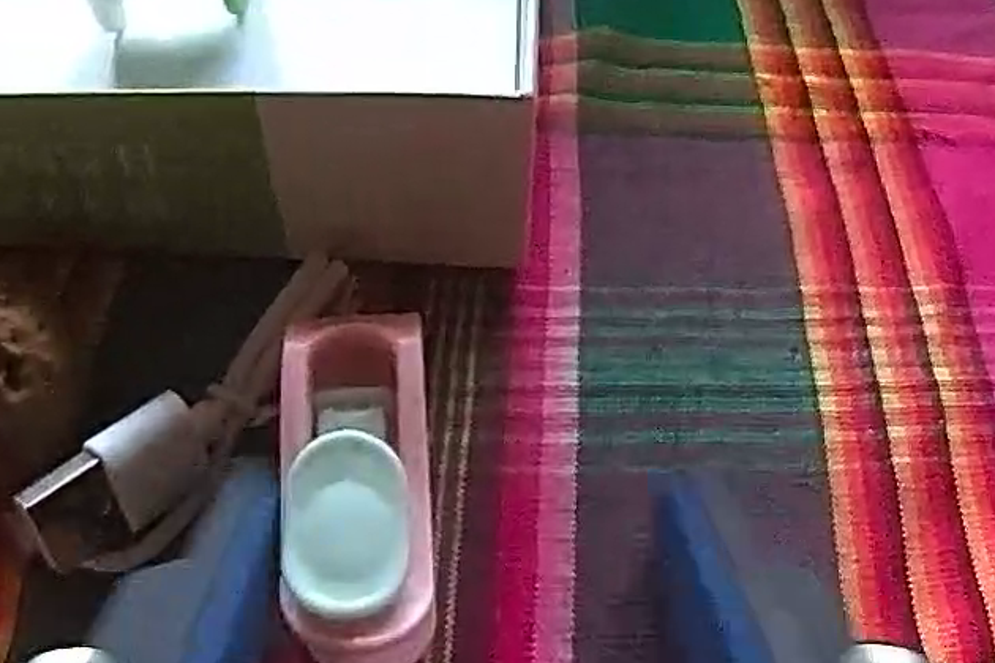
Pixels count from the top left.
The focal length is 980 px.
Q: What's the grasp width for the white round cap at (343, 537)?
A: 14 mm or so.
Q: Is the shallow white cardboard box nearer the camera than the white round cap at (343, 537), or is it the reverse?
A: I'd say the white round cap.
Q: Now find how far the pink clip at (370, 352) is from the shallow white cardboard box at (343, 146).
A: Around 29 mm.
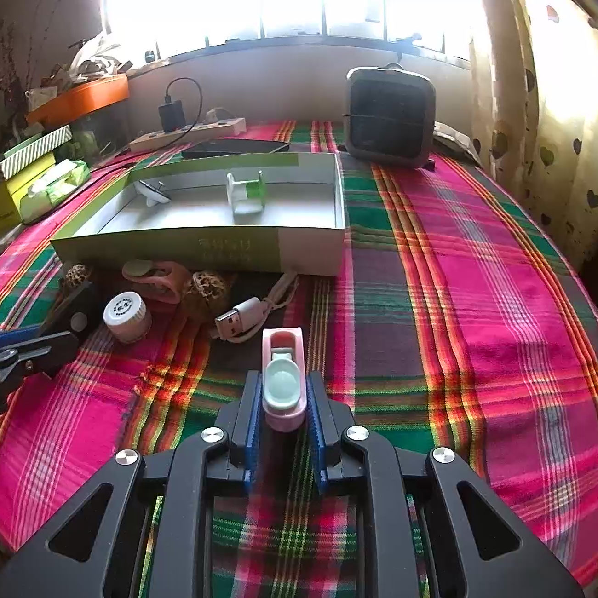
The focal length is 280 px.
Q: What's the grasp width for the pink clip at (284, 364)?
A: 17 mm or so.
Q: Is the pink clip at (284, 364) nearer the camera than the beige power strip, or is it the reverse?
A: I'd say the pink clip.
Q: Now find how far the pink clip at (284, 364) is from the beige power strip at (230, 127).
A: Around 504 mm.
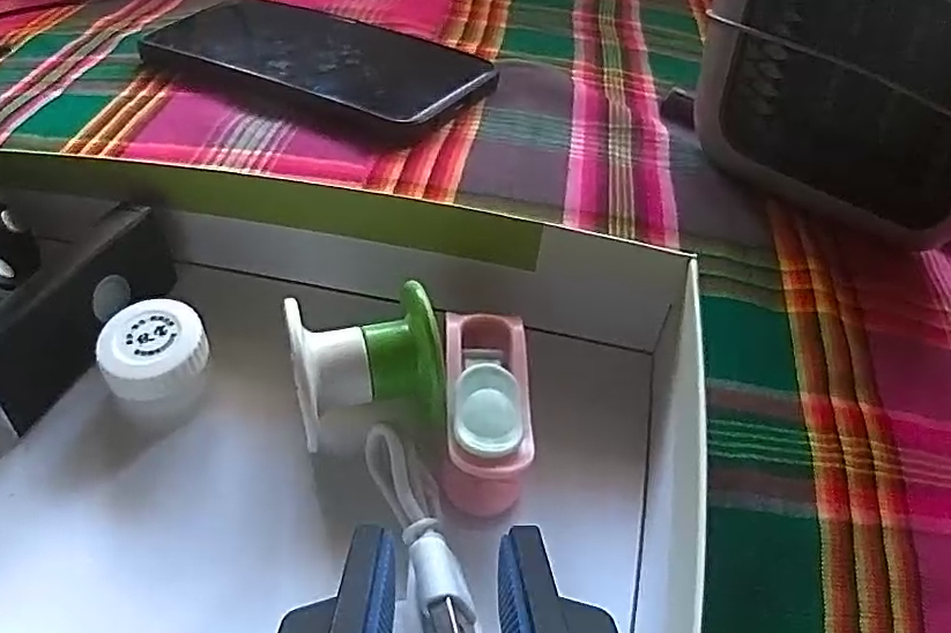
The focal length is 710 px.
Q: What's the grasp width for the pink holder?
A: 17 mm or so.
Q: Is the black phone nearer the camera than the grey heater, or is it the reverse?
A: I'd say the grey heater.
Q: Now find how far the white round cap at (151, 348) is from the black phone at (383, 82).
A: Around 160 mm.
